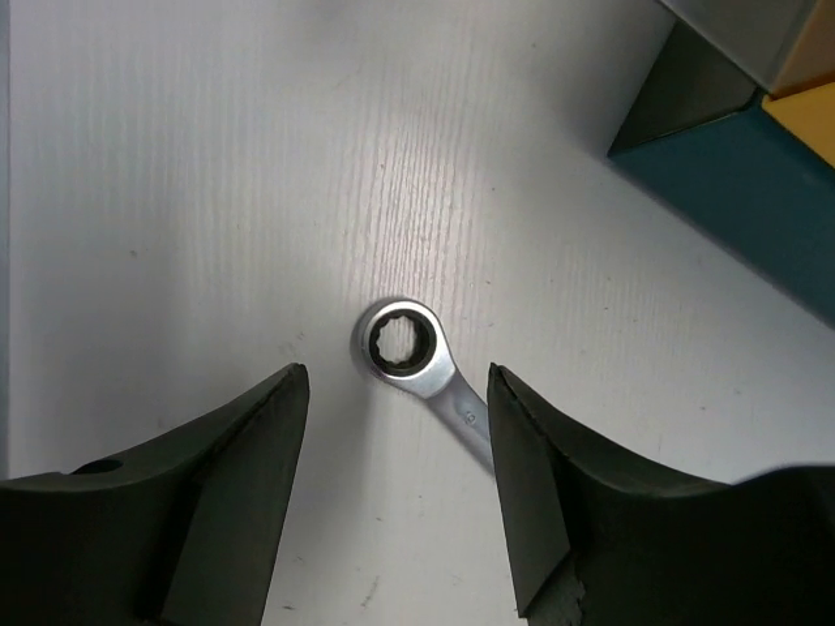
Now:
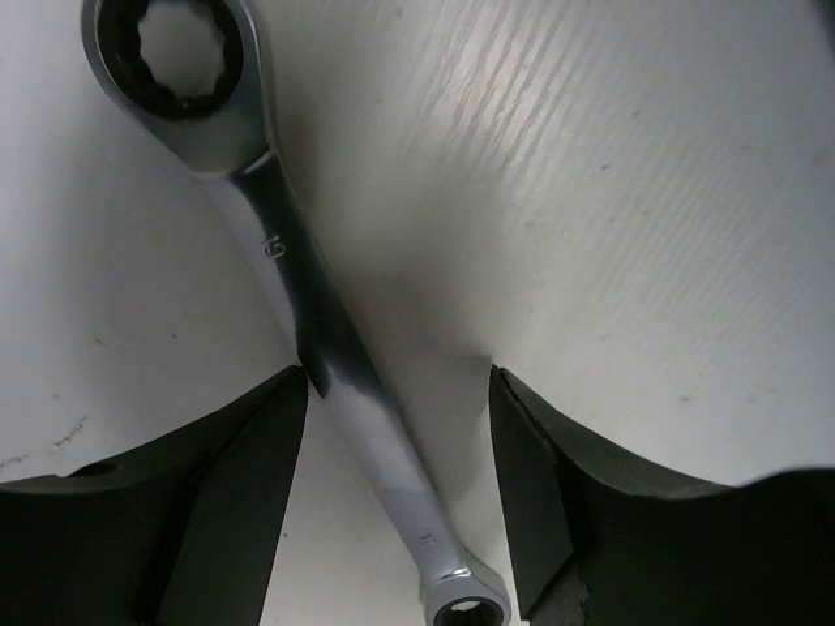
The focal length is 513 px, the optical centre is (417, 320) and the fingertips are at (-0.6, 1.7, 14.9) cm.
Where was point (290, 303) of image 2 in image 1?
[485, 445]
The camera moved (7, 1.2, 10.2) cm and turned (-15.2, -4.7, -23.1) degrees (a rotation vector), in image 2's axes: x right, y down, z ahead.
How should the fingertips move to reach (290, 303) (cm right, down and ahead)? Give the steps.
Same point in image 1: (485, 445)
Lens distortion: small
With the camera's turn undone = (485, 445) rotated by (15.2, 4.7, 23.1) degrees = (498, 335)
Parallax in x = 498 - 290 = 208 px
Pixels from centre = 498 - 417 = 81 px
Depth = (focal length * move right - pixels from centre * move ahead) / parallax = (513 * 7 - 81 * 10.2) / 208 = (3591 - 826.2) / 208 = 2764.8 / 208 = 13.3 cm
Right of the camera = (x - centre x) * depth / focal length = (290 - 417) * 13.3 / 513 = -3.3 cm
Down from the camera = (y - centre y) * depth / focal length = (303 - 320) * 13.3 / 513 = -0.4 cm
From the fingertips = (right, down, depth) - fingertips = (-3.3, -0.4, 13.3) - (-0.6, 1.7, 14.9) = (-2.7, -2.1, -1.6) cm
Would closing now pinch that exact spot? no
